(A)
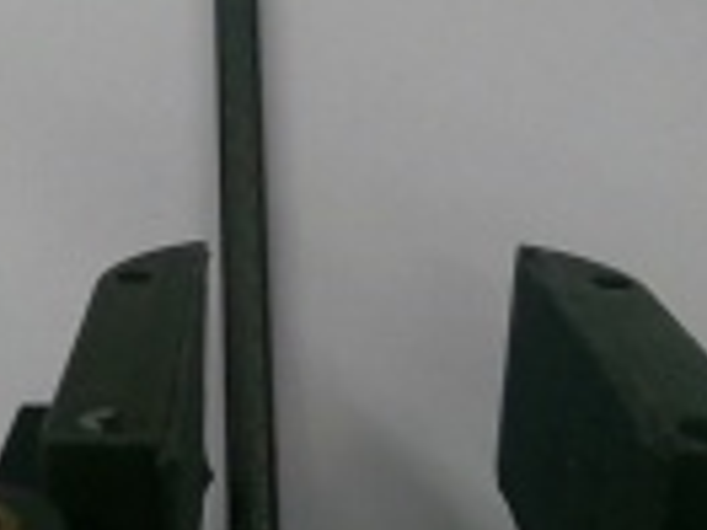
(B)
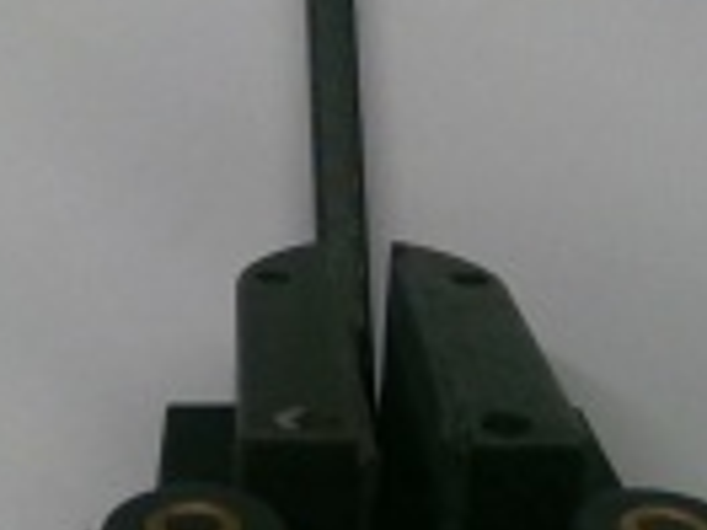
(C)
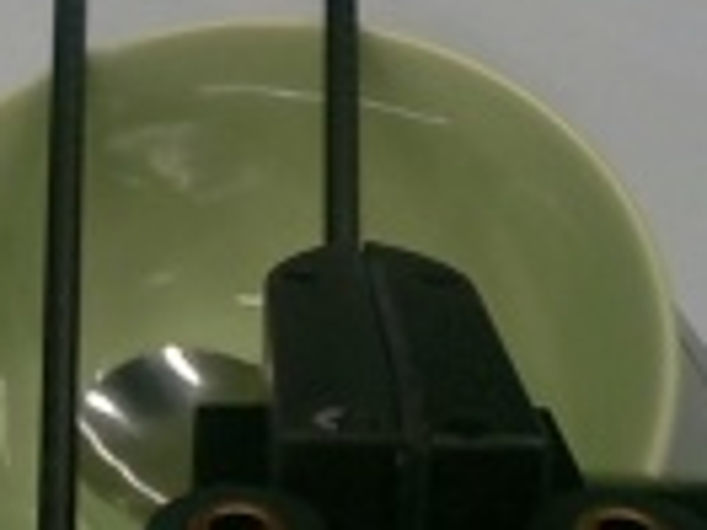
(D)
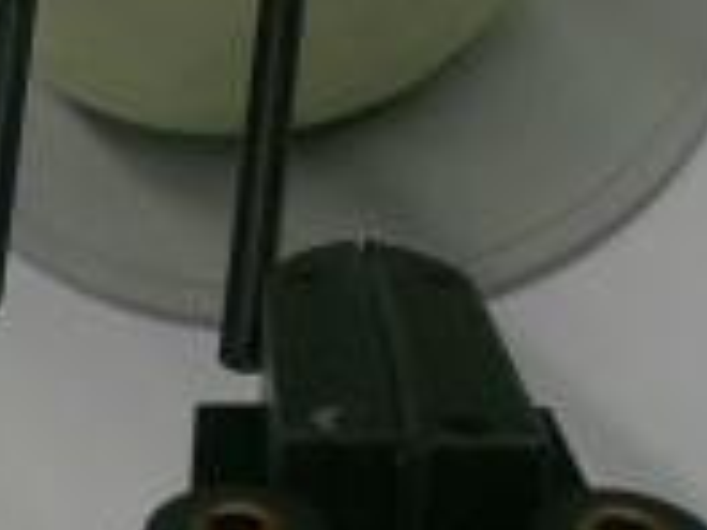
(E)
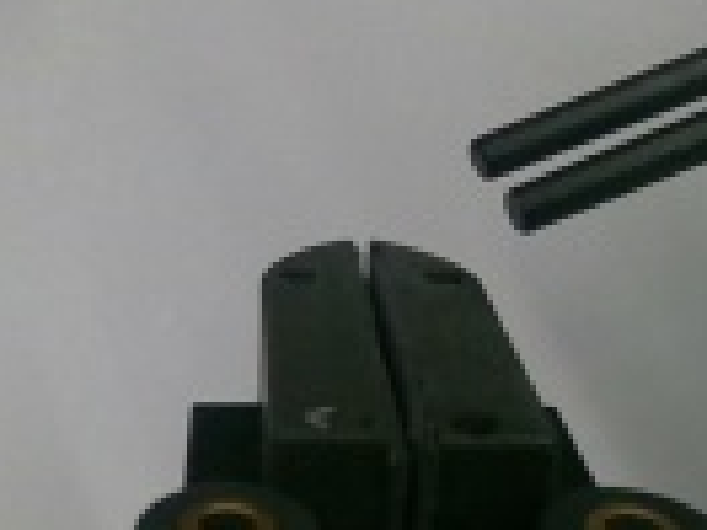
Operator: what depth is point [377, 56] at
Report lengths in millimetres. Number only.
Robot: 214
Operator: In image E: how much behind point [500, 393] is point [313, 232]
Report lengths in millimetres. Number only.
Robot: 114
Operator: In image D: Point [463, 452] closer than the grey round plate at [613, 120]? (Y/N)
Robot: Y
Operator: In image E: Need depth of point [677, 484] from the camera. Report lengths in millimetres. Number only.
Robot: 172
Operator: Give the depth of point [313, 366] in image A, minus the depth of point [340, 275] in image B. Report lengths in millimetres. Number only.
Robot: 31
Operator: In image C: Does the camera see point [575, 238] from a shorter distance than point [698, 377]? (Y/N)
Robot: Y
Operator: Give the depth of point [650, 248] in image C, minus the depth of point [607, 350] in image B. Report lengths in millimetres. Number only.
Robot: 48
